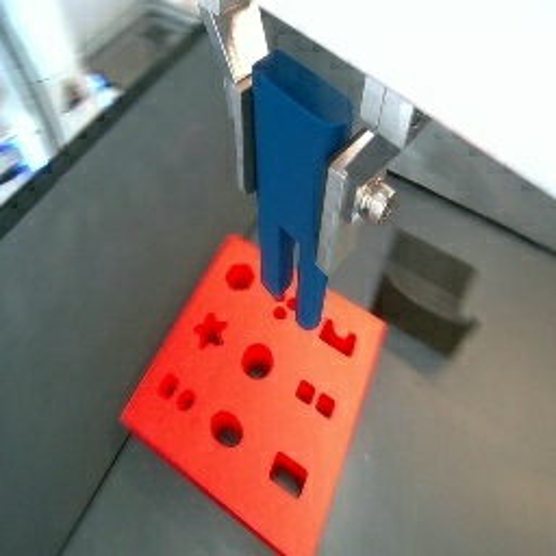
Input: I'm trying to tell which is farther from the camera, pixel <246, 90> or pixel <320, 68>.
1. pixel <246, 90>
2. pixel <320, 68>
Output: 2
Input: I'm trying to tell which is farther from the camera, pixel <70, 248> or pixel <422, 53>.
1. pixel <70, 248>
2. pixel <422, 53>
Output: 1
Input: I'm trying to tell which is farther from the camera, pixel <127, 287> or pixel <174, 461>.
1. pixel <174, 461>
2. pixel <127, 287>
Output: 2
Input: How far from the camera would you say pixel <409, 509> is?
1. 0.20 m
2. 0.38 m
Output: 2
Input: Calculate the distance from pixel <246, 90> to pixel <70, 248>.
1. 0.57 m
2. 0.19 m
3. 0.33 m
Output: 3
